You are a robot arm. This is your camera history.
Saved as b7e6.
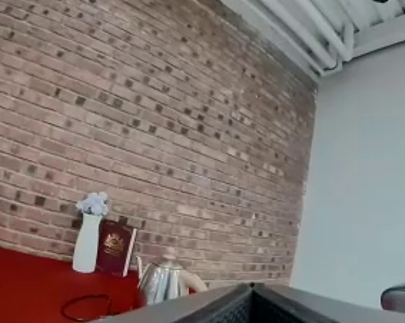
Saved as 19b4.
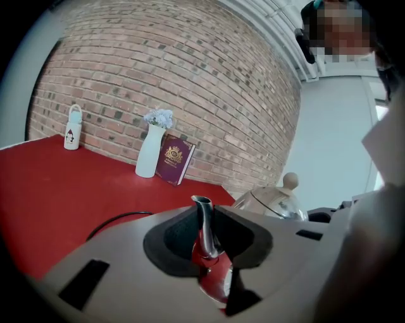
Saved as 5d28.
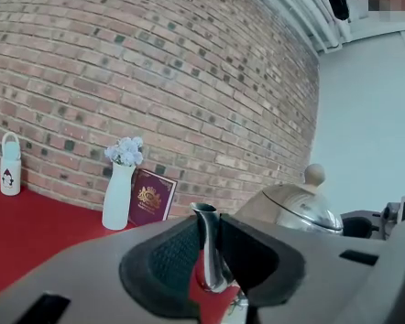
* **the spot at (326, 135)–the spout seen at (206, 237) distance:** 150.9 centimetres
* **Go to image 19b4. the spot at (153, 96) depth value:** 39.8 centimetres
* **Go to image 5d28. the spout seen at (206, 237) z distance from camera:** 10.5 centimetres
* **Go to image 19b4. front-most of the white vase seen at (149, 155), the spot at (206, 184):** The white vase seen at (149, 155)
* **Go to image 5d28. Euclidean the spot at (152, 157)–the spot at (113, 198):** 21.3 centimetres
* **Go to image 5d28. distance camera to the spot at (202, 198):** 68.2 centimetres
